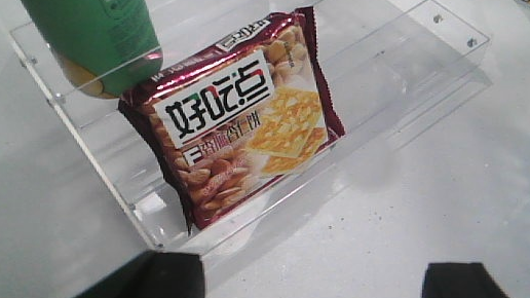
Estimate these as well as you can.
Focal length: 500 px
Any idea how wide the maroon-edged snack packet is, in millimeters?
135

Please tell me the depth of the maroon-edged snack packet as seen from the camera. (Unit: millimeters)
345

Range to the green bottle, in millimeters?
284

